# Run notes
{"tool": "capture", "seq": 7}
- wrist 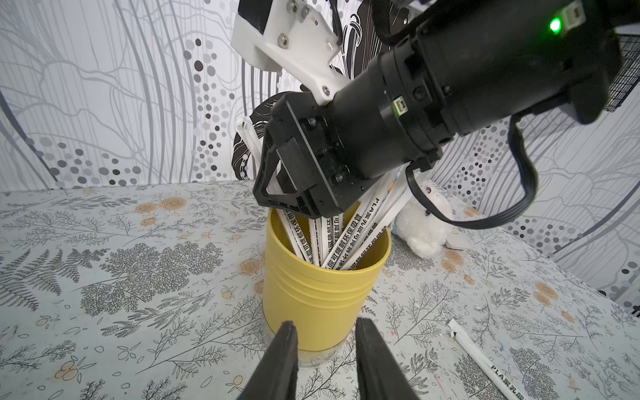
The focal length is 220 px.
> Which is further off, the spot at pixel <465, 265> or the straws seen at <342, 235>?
spot at pixel <465, 265>
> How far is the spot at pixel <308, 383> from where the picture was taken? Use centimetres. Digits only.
24.0
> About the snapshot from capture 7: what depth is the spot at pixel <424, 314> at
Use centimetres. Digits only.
34.1
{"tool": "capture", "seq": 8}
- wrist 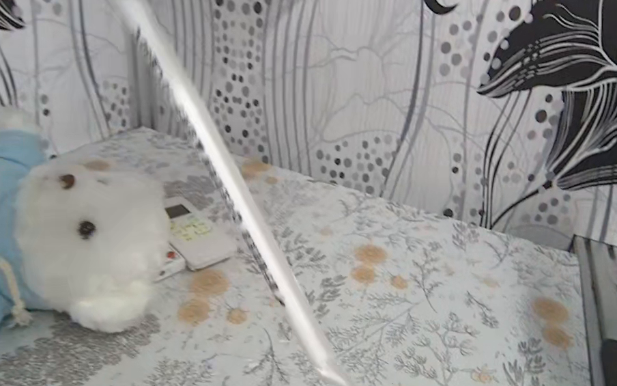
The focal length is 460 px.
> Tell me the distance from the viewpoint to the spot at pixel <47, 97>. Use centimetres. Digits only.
70.4
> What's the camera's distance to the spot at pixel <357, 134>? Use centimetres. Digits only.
71.4
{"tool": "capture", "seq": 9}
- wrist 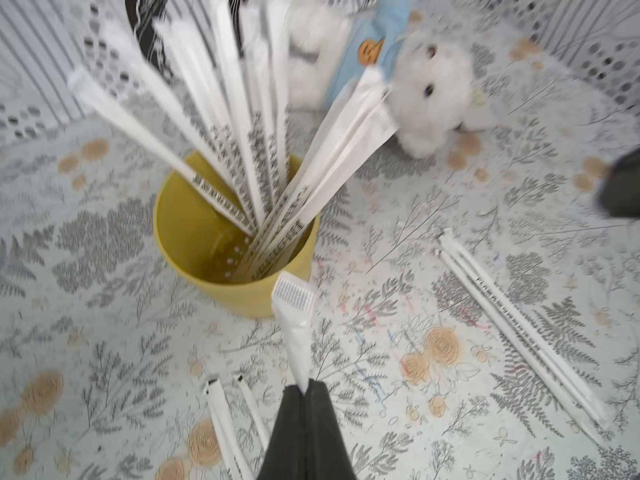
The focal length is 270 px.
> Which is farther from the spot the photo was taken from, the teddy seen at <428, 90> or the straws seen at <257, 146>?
teddy
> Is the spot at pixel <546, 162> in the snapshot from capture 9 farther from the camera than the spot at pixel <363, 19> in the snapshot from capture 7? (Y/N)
N
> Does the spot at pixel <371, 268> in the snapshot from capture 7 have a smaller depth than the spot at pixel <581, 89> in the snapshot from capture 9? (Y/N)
Y
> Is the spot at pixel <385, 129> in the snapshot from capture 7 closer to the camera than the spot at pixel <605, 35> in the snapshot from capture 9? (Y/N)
Y
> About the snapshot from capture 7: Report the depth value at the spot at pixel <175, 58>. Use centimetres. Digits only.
39.8
